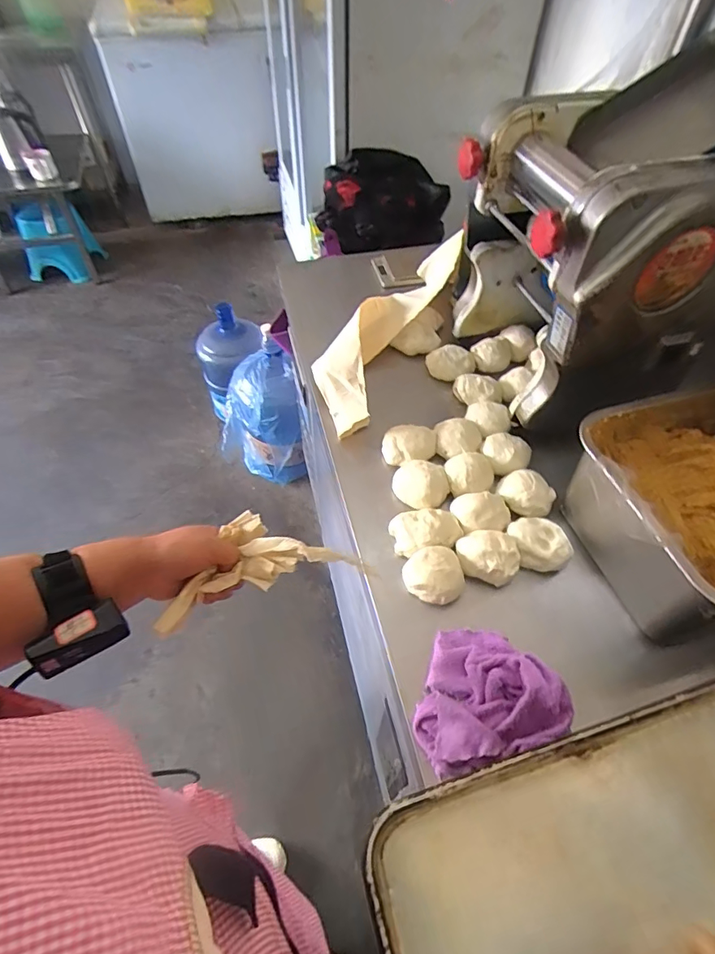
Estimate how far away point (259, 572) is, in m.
0.453
